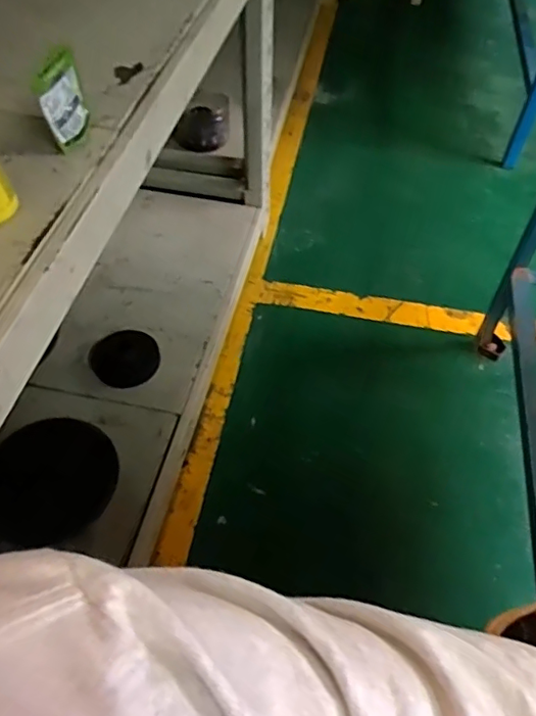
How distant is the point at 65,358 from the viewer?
3.912 feet

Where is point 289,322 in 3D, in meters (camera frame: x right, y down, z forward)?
(0.052, -0.087, 1.416)

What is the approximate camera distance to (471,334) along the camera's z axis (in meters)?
1.42

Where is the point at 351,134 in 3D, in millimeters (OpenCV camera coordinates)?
(260, -694, 1795)

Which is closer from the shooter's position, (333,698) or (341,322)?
(333,698)

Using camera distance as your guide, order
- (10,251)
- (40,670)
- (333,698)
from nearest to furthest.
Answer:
(40,670), (333,698), (10,251)

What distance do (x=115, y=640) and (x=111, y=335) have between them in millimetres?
1133

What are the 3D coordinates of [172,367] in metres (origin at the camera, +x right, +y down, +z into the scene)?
(-0.200, 0.019, 1.210)

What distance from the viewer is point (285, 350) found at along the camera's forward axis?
4.488 feet

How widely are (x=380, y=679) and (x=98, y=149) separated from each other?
0.60 metres

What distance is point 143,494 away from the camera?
1045 millimetres

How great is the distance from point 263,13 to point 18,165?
799 mm

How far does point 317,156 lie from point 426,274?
22.26 inches

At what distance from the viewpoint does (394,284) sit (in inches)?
58.93

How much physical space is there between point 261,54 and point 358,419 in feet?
2.65

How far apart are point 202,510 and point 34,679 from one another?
1039 mm

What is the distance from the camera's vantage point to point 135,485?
1.05 m

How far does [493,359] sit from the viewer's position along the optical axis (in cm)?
136.0

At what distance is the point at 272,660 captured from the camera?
0.16 metres

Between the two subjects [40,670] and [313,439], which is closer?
[40,670]

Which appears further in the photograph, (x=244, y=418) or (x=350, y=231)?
(x=350, y=231)

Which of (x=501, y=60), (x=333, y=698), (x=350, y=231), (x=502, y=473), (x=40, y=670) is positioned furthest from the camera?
(x=501, y=60)

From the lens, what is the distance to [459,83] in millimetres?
2030
